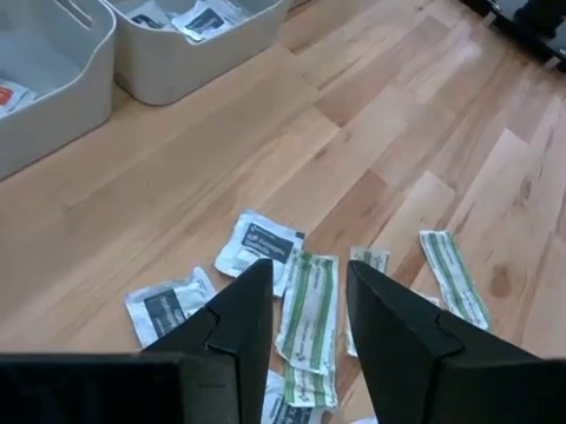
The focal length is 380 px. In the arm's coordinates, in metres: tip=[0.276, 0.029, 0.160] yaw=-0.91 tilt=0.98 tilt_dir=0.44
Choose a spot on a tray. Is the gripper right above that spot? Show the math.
Tray: at (1, 130)
Where the gripper would land: (211, 381)
Error right in the image ~ -0.146 m
Error up in the image ~ 0.120 m
Image right, in the arm's axes = (cos(yaw), sin(yaw)) = (cos(-0.91), sin(-0.91)) = (0.614, -0.790)
Image up, in the arm's axes = (-sin(yaw), cos(yaw)) = (0.790, 0.614)
Move = error right * image right + error up * image up = -0.146 * (0.614, -0.790) + 0.120 * (0.790, 0.614) = (0.005, 0.189) m
Goal = tip + move = (0.276, 0.029) + (0.005, 0.189) = (0.281, 0.218) m
Distance to move = sqrt(0.005**2 + 0.189**2) = 0.189 m
Lined up (within 0.02 m)? 0.189 >= 0.02, so no
